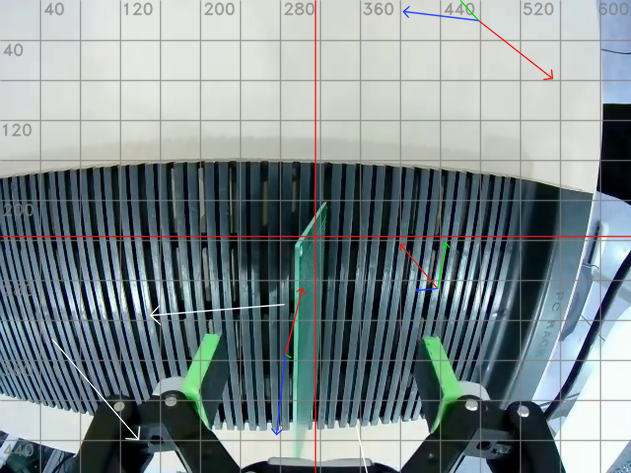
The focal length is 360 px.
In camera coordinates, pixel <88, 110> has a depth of one hundred sixty-seven millimetres.
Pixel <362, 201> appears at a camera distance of one hundred eighty millimetres.
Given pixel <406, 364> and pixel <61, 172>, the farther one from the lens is pixel <406, 364>.
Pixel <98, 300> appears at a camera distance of one hundred eighty millimetres.
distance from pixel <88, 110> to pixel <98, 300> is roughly one hundred thirteen millimetres
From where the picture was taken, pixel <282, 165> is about one hundred seventy-three millimetres away.
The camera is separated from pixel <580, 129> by two hundred one millimetres.
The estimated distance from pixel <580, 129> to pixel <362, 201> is one hundred eighty-seven millimetres.
